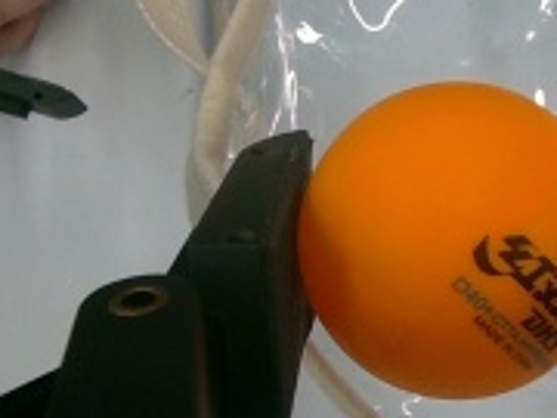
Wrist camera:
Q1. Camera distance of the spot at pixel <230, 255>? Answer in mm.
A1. Roughly 78 mm from the viewpoint.

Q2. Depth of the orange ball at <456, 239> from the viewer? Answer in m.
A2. Around 0.081 m.

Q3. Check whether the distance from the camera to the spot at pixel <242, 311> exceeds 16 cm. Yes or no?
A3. No

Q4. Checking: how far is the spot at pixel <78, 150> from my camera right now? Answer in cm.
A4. The camera is 37.2 cm from the spot at pixel <78, 150>.

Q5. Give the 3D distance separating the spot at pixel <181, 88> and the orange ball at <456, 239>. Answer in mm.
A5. Around 297 mm.

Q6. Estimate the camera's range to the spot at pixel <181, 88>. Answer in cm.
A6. Estimated at 36.2 cm.

